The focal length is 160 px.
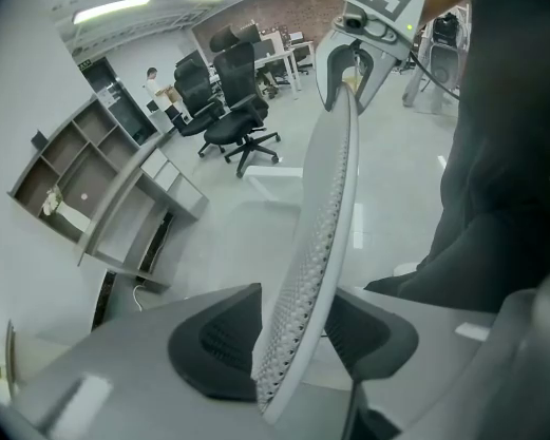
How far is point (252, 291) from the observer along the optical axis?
8.6 cm

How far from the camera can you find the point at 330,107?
0.18m

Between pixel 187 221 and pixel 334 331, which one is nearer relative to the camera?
pixel 334 331

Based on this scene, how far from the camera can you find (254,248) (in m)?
1.11

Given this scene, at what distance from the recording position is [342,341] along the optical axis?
0.07m

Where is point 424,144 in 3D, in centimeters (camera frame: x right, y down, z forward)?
(143.8, -72.6, 105.0)

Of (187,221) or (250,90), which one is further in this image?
(187,221)

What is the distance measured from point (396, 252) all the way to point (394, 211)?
0.963 ft

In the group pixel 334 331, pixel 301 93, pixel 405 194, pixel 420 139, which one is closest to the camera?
pixel 334 331

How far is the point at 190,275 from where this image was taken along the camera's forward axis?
1172 mm

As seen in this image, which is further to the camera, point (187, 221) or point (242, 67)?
point (187, 221)

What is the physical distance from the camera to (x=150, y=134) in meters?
3.41

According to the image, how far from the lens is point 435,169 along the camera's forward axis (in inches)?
35.73

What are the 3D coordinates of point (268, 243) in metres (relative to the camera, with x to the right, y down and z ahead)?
(-0.044, 0.160, 1.090)

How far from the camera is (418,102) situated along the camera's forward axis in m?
1.36

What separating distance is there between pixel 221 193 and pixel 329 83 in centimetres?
150.0

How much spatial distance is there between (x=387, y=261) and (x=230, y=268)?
1019 mm

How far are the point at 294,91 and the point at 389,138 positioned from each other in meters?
1.89

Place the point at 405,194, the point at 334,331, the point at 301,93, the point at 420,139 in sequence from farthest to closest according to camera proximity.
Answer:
the point at 301,93 → the point at 420,139 → the point at 405,194 → the point at 334,331

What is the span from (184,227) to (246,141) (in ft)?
3.49

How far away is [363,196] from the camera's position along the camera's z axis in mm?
1034

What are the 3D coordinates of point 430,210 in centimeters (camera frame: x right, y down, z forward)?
(106.5, -5.0, 80.6)

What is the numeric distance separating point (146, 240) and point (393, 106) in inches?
122.62
